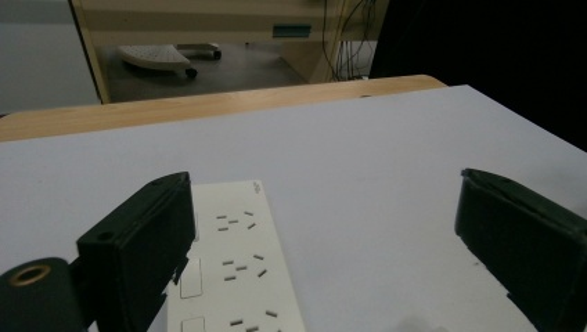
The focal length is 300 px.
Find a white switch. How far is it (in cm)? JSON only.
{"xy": [193, 273], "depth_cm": 21.1}
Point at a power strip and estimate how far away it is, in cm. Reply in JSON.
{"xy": [233, 295], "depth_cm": 20.4}
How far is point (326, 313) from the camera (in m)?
0.228
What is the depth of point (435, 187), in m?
0.367
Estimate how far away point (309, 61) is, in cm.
183.7
